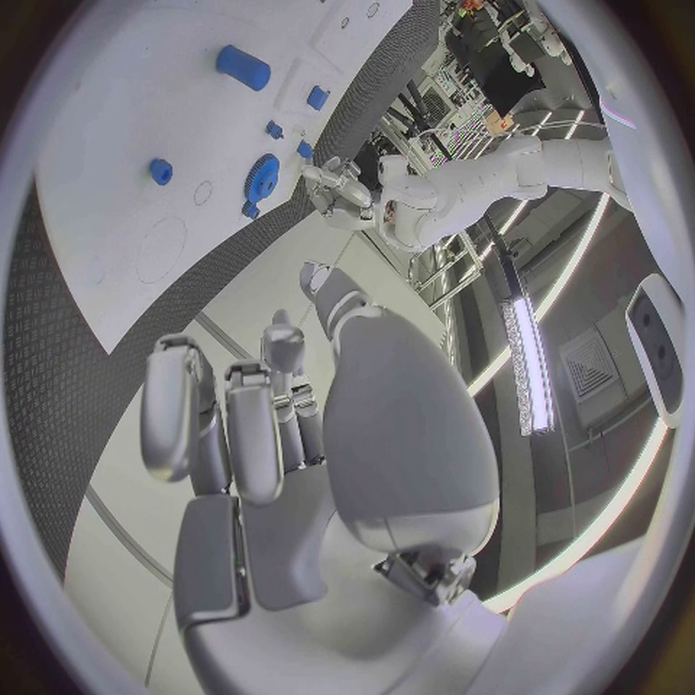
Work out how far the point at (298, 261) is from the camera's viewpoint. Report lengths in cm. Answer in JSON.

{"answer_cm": 118.0}

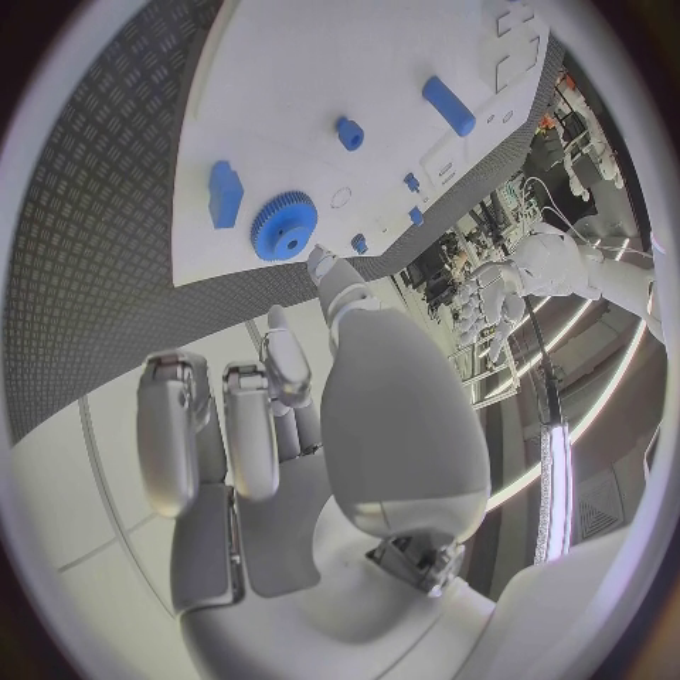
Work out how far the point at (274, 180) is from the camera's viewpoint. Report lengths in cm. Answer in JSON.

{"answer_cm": 11.6}

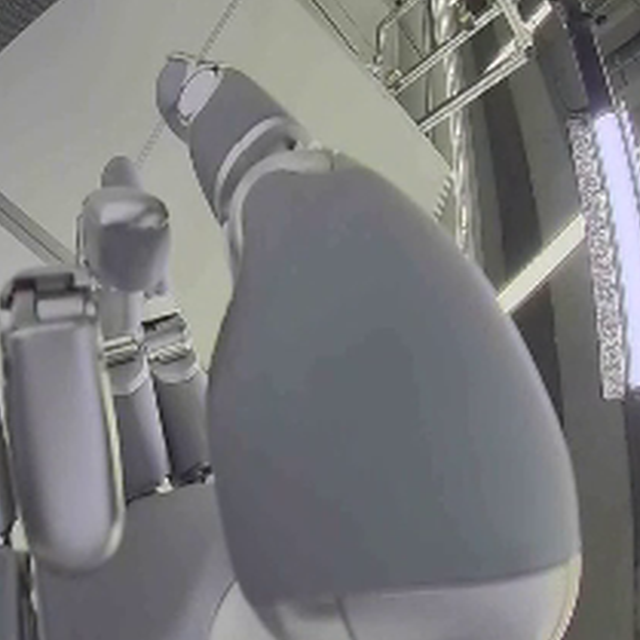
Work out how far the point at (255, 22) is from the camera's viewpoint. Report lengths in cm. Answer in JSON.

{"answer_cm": 119.4}

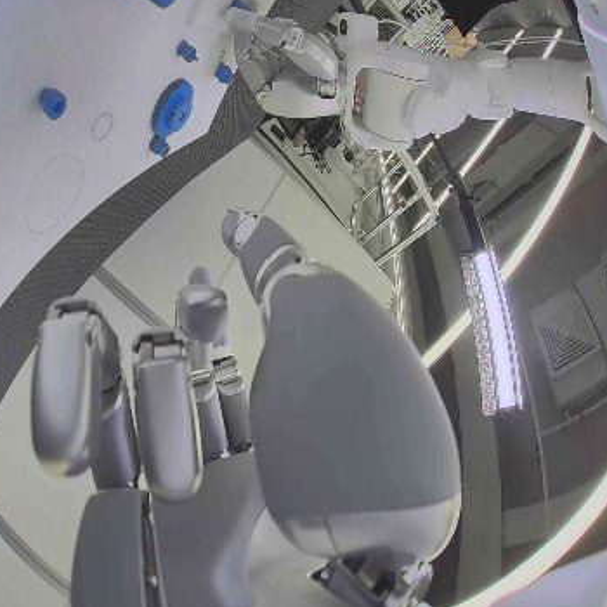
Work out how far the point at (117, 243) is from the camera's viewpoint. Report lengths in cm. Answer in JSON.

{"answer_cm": 30.7}

